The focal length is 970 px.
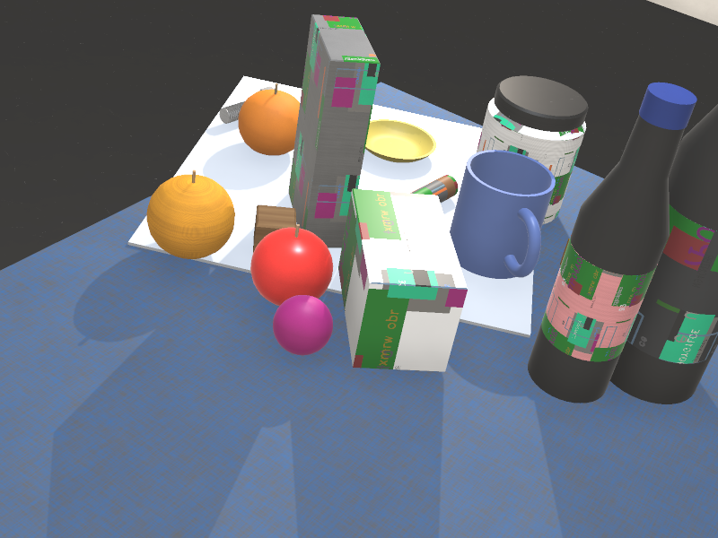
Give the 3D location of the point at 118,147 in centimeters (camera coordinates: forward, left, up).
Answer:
(245.7, 61.2, 30.9)

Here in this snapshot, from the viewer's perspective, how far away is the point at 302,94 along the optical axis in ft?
2.627

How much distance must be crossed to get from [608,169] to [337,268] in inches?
84.65

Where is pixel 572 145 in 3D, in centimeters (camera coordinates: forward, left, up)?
(83.3, -18.3, 10.6)

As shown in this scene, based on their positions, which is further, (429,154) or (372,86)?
(429,154)

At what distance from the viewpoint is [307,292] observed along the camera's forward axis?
70.3 centimetres

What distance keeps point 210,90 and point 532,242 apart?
2186 millimetres

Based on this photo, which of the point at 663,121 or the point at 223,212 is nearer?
the point at 663,121

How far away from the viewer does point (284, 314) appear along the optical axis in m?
0.671

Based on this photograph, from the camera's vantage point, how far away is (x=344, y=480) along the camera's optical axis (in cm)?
60.3

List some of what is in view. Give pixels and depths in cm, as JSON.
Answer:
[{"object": "bowl", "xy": [398, 141], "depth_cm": 96.8}, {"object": "mug", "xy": [501, 215], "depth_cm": 76.9}, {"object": "box", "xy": [332, 125], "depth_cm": 73.4}]

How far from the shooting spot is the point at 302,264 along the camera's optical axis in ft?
2.281

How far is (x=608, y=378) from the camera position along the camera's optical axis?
69.6cm

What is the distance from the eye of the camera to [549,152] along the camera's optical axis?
0.827 m

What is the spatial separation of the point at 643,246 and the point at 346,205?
0.832 feet

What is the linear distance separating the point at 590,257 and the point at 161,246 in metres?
0.322

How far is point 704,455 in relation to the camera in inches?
26.48

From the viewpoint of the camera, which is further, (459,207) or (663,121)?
(459,207)
